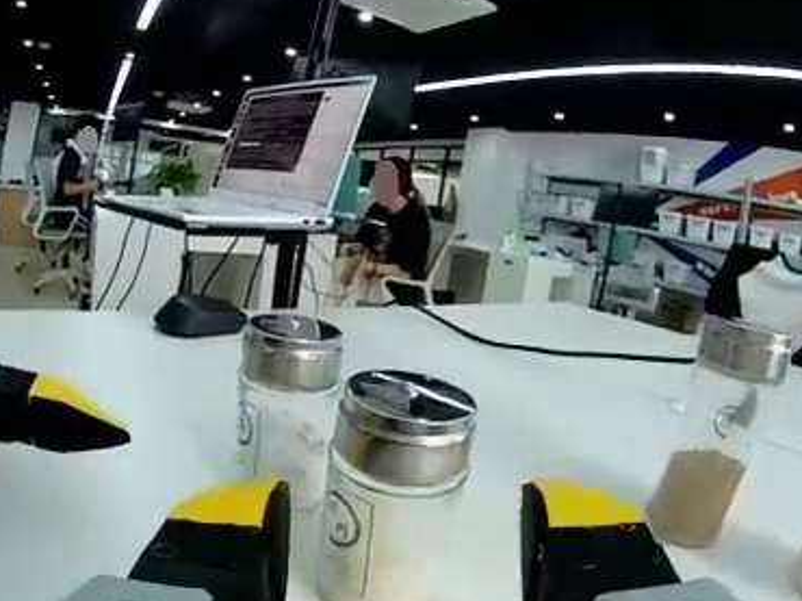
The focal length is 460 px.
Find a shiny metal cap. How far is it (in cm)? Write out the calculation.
Position in the image: (291, 350)
Opposite edges: (244, 347), (341, 356)
Size in pixels = sqrt((341 - 244)**2 + (356 - 347)**2) = 97 px
Real size ~ 4.1 cm
Distance from the camera = focal length * real size / size in pixels = 460 * 4.1 / 97 = 19.4 cm
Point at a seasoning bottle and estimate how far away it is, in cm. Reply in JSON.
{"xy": [744, 356], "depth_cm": 17.3}
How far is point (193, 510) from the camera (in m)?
0.079
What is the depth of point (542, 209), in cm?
530.1
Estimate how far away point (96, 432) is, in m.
0.148
